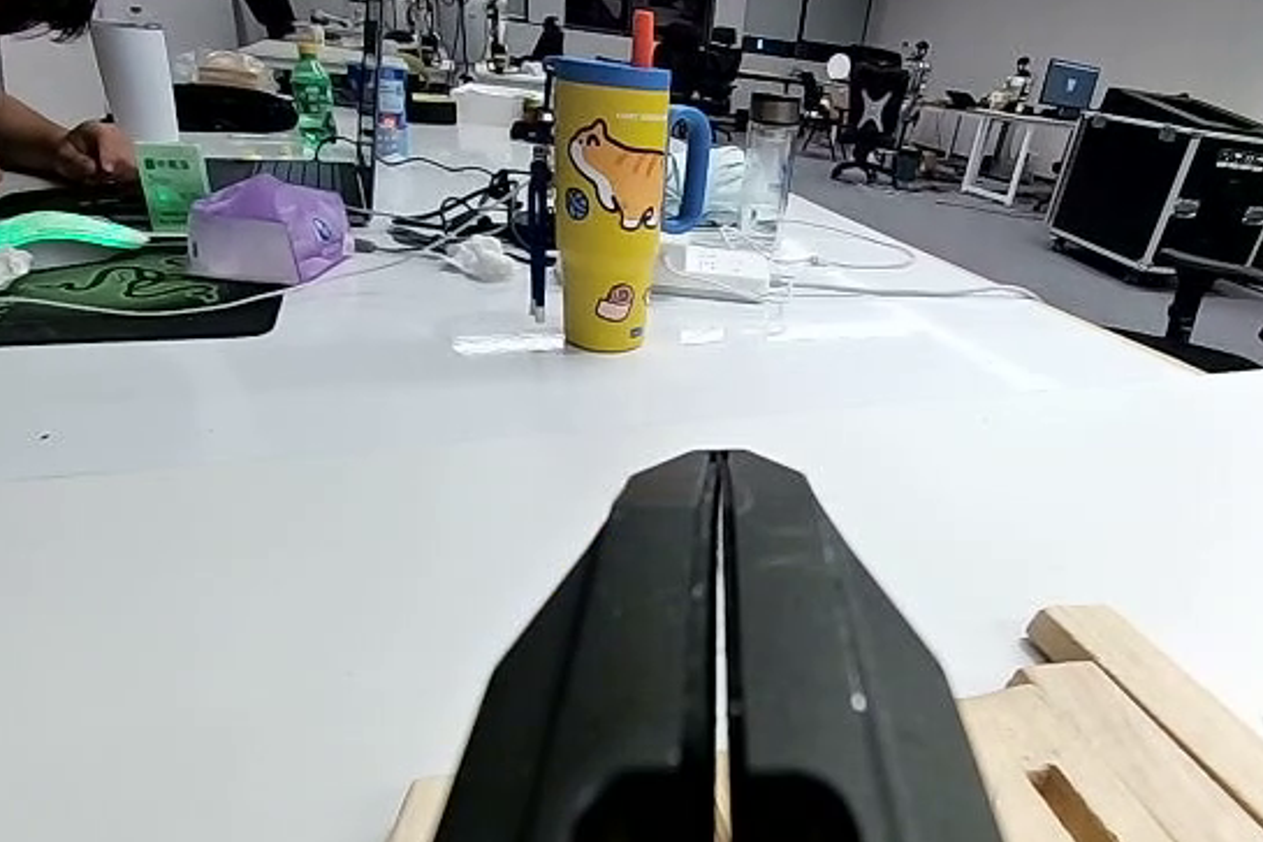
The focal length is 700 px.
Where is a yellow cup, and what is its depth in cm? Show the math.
Location: (615, 112)
Opposite edges: (631, 68), (631, 349)
Size in pixels = 349 - 68 = 281 px
Actual size ≈ 20.2 cm
Distance from the camera = focal length × actual size / size in pixels = 700 × 20.2 / 281 = 50.3 cm
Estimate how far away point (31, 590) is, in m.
0.280
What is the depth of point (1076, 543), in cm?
38.9
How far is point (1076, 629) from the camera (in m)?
0.297
